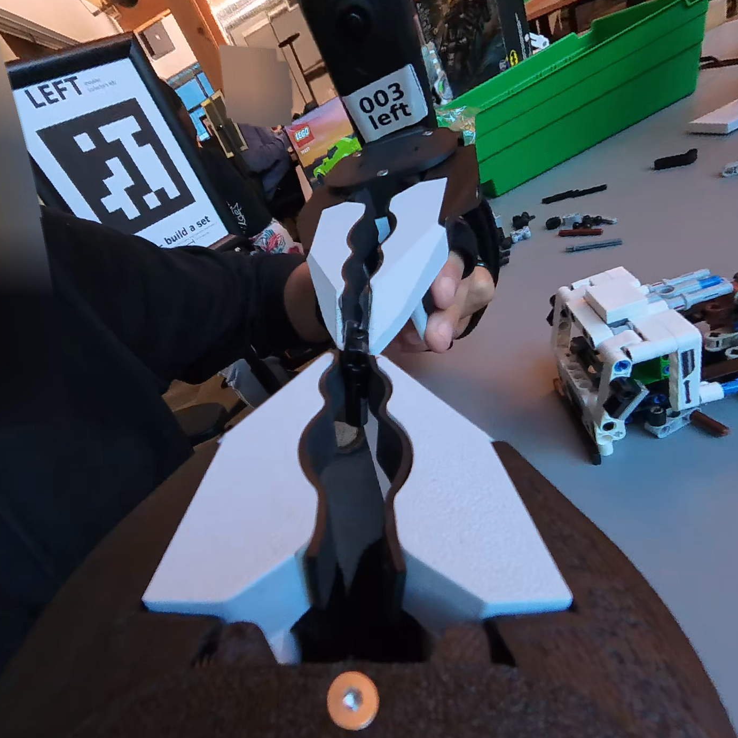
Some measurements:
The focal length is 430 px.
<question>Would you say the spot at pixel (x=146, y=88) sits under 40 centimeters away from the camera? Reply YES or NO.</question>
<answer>NO</answer>
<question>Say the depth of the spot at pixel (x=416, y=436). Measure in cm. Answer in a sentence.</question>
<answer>I'd estimate 9.6 centimeters.</answer>
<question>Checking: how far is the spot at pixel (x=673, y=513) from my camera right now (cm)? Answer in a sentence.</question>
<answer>The spot at pixel (x=673, y=513) sits about 17.7 centimeters away.</answer>
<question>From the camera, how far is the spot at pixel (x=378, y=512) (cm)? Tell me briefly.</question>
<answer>Roughly 24.1 centimeters.</answer>
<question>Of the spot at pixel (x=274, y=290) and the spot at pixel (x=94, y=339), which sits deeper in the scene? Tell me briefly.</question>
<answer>Farther: the spot at pixel (x=274, y=290)</answer>
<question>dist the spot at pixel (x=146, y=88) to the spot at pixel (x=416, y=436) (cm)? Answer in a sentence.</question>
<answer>The distance is about 77.4 centimeters.</answer>
